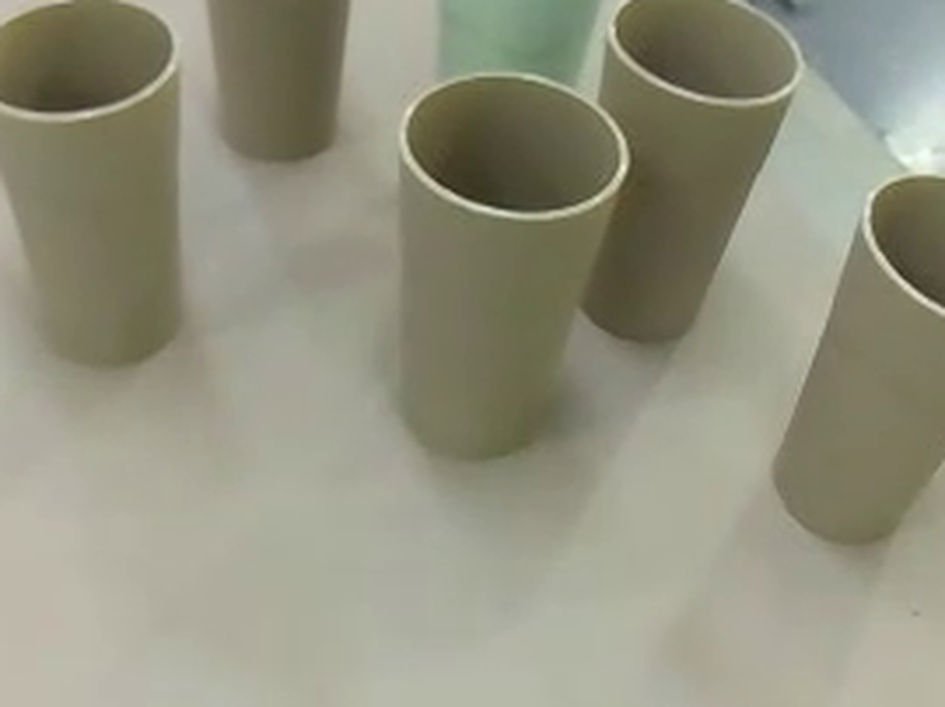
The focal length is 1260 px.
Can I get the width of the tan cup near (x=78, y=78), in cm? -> approx. 7cm
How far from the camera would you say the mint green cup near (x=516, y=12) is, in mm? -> approx. 559mm
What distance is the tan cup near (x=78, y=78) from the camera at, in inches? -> approx. 21in
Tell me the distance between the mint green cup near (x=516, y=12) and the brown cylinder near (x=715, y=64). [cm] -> approx. 10cm
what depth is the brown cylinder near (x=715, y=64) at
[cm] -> approx. 55cm
